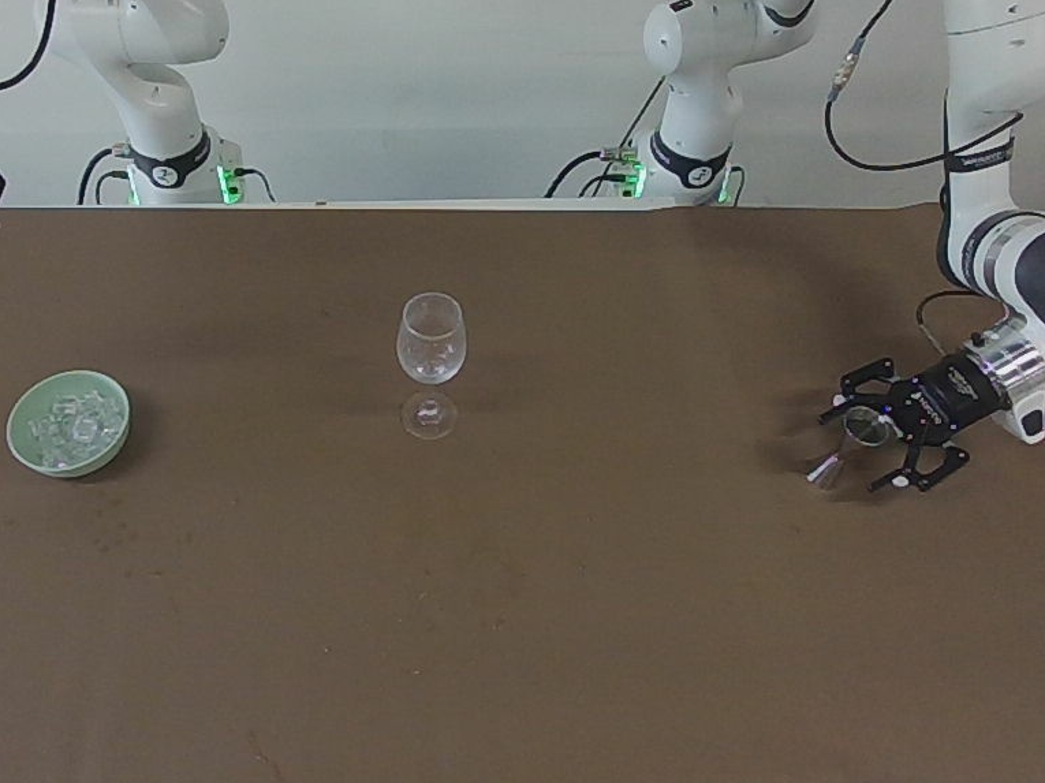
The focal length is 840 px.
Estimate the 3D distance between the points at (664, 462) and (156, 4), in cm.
85.3
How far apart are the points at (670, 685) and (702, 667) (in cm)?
4.0
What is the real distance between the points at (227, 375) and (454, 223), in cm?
40.4
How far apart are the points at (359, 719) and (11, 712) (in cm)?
34.2
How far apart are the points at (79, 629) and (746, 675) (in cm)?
69.3
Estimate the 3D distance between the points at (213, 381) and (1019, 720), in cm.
95.4
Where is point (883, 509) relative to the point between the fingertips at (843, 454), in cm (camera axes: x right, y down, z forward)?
5.0, 6.4, 0.9
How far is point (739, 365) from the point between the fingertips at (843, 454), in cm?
17.5
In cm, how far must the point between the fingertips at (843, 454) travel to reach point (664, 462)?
19.9
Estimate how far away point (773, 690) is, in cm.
85.1
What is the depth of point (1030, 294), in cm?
85.3
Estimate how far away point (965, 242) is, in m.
0.94
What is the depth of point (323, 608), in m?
0.89
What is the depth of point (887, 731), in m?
0.83
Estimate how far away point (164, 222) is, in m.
1.22
